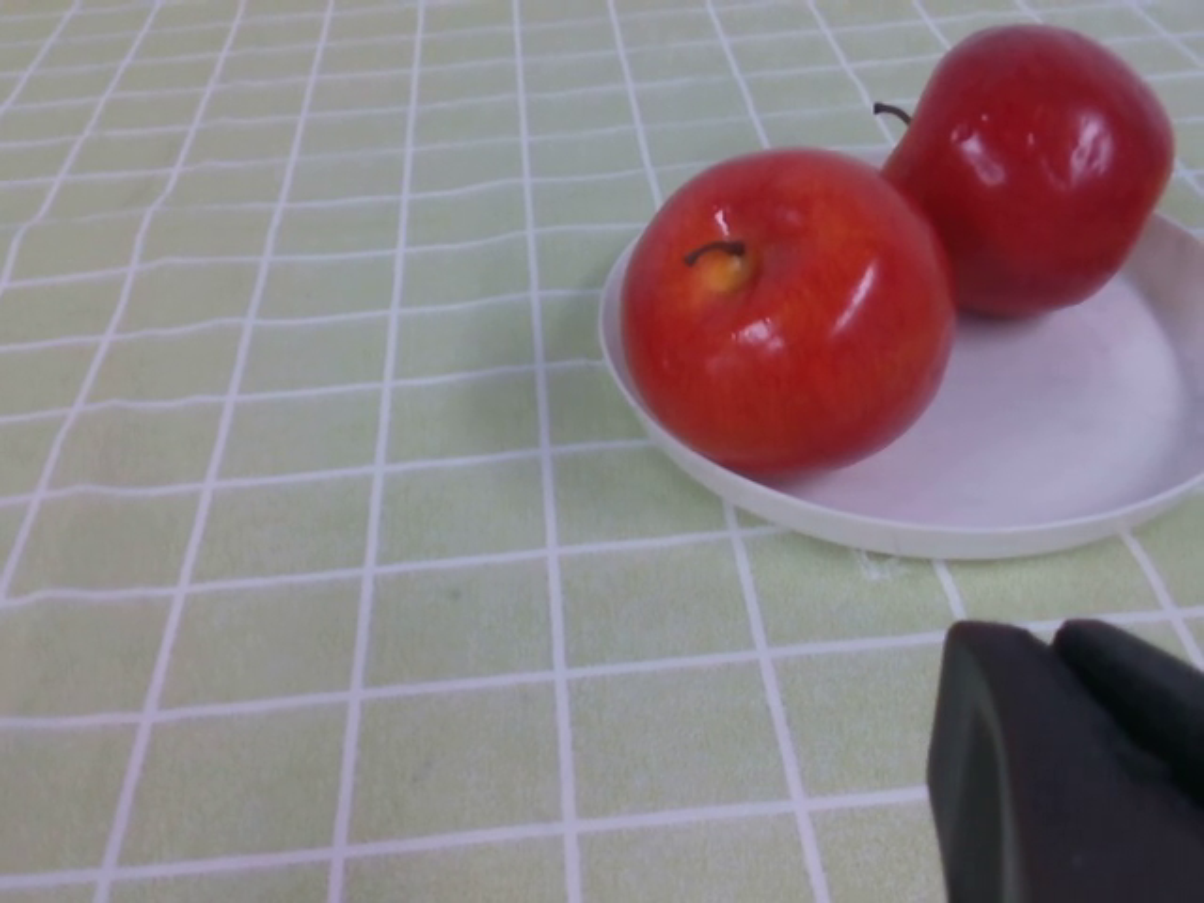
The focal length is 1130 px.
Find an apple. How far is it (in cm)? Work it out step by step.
Position in the image: (787, 311)
Endpoints: (622, 328), (951, 292)
Apparent size = √((951 - 622)² + (328 - 292)²) = 331 px
Actual size ≈ 8.1 cm
Depth = focal length × actual size / apparent size = 1130 × 8.1 / 331 = 27.7 cm
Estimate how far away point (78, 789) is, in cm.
26.0
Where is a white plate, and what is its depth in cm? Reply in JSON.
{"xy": [1060, 437], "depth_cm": 31.7}
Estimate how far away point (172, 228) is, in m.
0.446
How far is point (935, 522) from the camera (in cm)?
29.7
